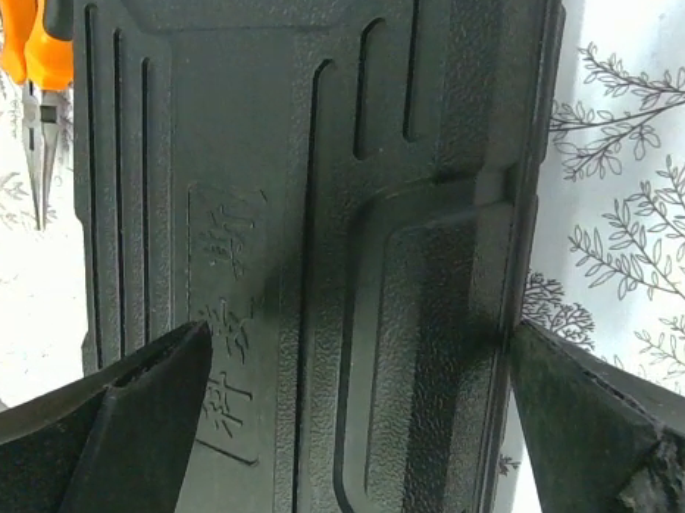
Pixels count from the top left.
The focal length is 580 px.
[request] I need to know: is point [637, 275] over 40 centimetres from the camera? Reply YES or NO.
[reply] NO.
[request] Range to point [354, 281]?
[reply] Approximately 13.4 centimetres.
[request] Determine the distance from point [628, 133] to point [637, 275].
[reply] Approximately 4.1 centimetres.
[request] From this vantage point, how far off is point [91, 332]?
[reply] Approximately 19.7 centimetres.
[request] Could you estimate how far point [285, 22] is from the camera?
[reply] Approximately 13.6 centimetres.
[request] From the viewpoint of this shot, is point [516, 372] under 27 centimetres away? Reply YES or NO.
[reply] YES.
